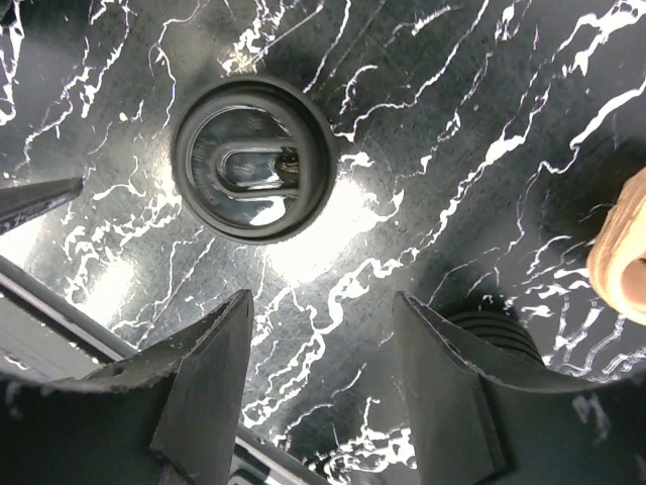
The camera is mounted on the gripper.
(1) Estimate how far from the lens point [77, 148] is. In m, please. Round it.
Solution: approximately 0.33 m
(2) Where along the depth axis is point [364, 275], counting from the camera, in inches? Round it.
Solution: approximately 13 in
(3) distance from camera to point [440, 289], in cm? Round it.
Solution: approximately 33 cm
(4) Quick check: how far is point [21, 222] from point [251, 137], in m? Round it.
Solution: approximately 0.10 m
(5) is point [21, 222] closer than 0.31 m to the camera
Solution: yes
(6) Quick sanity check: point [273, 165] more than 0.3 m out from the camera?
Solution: no
